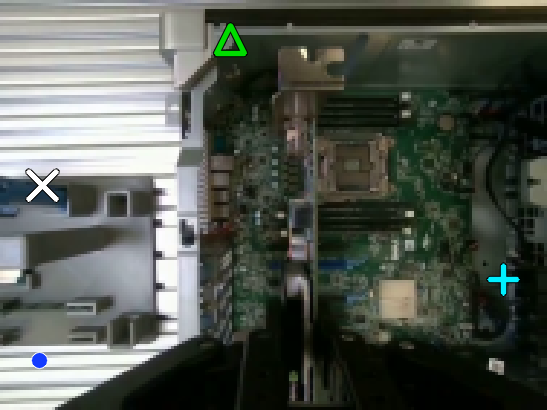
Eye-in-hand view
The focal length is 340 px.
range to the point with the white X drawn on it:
34.3 cm.
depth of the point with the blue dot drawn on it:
41.8 cm.
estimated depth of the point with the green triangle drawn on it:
25.2 cm.
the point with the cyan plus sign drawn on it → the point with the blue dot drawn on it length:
58.5 cm.
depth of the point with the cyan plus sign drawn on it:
41.0 cm.
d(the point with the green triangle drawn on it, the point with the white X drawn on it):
24.7 cm.
